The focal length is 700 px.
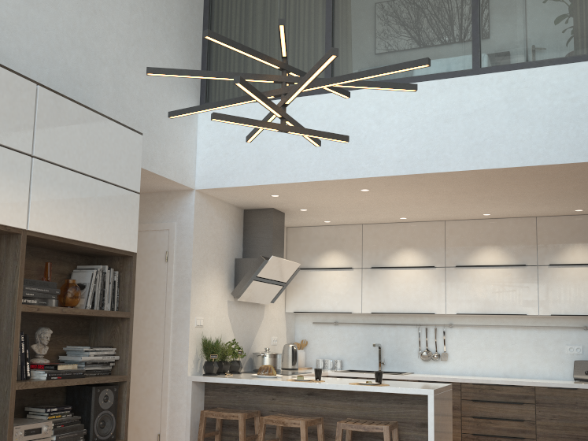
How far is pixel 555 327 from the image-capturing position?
6.88 metres

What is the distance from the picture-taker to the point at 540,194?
5.86m

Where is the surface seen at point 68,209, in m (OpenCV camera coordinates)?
(-1.25, -0.06, 3.83)

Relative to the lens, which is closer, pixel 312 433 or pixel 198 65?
pixel 312 433

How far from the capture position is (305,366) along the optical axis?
7.78 metres

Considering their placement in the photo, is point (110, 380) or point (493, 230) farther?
point (493, 230)

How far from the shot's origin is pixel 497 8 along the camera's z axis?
17.2 feet

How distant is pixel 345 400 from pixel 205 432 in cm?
125

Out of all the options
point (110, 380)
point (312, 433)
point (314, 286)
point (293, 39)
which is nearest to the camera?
point (110, 380)

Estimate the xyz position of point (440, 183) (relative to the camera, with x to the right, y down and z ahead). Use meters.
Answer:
(1.13, -0.29, 5.49)

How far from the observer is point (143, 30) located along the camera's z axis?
17.2 ft

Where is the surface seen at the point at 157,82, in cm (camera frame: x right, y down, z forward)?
(-106, -107, 540)

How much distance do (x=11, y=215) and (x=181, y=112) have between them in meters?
1.08

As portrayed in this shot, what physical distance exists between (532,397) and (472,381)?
53 centimetres

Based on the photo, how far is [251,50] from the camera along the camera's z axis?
2.66 m

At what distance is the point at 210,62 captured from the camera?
6.08m

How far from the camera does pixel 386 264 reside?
7.31 meters

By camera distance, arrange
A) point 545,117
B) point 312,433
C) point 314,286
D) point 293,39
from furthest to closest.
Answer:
point 314,286 → point 293,39 → point 312,433 → point 545,117

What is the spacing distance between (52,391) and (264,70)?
3.13 metres

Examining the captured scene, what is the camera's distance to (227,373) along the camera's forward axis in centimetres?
591

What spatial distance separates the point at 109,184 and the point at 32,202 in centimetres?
68

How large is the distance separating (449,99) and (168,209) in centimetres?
245

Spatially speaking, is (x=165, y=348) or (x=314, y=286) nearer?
(x=165, y=348)
